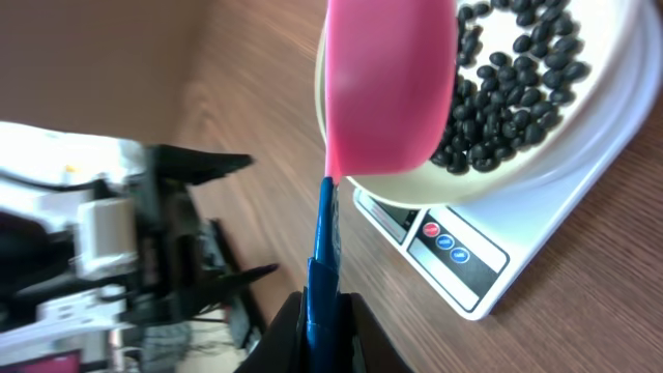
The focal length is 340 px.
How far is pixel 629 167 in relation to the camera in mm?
181

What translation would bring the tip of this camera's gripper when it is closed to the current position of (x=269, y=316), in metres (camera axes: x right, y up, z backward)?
(-0.084, -0.153, -0.388)

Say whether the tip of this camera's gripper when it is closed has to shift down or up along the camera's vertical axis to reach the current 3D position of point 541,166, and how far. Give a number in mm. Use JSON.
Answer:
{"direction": "up", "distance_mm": 45}

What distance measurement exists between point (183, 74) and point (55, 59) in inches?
10.05

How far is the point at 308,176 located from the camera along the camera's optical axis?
41.6 cm

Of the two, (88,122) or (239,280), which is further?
(88,122)

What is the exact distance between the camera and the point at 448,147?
0.692 feet

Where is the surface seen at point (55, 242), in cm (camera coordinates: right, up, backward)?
(-21.0, -4.4, -25.6)

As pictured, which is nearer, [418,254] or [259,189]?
[418,254]

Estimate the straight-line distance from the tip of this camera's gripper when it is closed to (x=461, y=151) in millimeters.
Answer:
148

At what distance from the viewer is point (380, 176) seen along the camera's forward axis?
0.209 metres

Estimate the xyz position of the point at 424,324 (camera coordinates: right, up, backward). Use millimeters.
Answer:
(80, -116, -279)

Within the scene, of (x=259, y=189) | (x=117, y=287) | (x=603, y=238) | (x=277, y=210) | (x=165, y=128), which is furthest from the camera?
(x=165, y=128)

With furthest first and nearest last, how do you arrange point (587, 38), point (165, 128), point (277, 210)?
1. point (165, 128)
2. point (277, 210)
3. point (587, 38)

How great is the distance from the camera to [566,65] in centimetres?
17.1

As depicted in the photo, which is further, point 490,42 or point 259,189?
point 259,189

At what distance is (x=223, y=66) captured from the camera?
64.8 centimetres

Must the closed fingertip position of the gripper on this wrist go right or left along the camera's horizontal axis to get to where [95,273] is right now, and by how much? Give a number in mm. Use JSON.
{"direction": "left", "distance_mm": 142}

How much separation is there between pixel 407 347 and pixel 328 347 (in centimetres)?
25.5

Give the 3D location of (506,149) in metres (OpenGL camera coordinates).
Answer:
(0.100, 0.020, -0.188)

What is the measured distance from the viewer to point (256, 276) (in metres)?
0.266

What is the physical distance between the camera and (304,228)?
41.9 cm

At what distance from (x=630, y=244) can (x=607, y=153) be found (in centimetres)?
5.2

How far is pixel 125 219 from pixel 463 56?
0.237 metres

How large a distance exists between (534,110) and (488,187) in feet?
0.243

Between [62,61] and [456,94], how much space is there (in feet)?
2.749

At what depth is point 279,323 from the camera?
0.238ft
